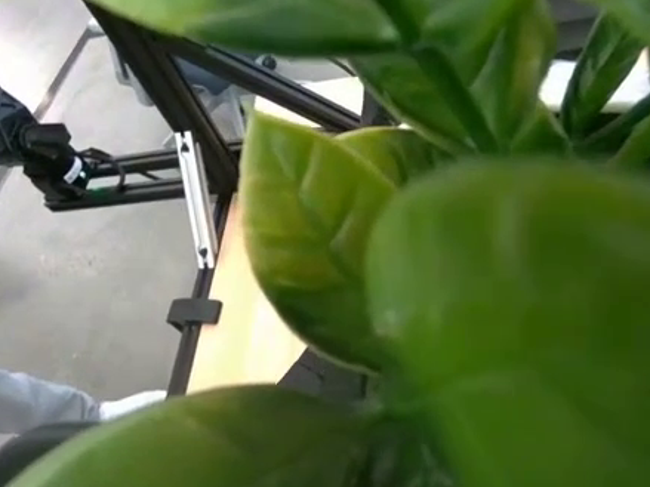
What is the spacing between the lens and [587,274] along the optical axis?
6.1cm

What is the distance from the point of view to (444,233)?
6.9cm

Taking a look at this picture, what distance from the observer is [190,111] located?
0.485 m

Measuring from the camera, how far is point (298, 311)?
86 mm

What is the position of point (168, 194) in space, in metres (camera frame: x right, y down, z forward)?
(-0.189, -0.059, 0.574)

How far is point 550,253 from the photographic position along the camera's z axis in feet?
0.205

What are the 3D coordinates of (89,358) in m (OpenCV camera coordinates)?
(-0.735, 0.361, 1.479)

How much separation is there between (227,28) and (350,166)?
0.101ft

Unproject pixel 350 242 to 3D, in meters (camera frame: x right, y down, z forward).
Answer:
(0.004, 0.000, 0.085)

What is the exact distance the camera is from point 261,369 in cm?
45.1

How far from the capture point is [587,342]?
58 mm

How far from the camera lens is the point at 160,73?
1.444 ft

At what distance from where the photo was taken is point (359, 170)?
0.084 m

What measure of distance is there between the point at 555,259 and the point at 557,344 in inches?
0.43
